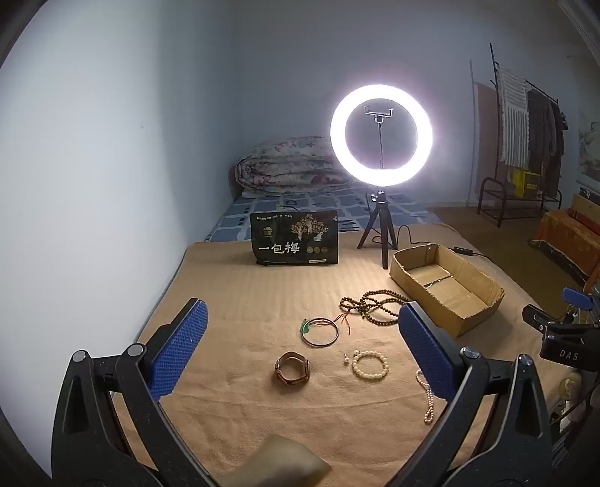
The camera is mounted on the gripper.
From the image, the width of the black snack bag is estimated at 5.7 inches.
Ranking the black snack bag and the brown-strap watch by depth, the farther comes out as the black snack bag.
The image puts the tan blanket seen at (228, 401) at a depth of 10.9 inches.
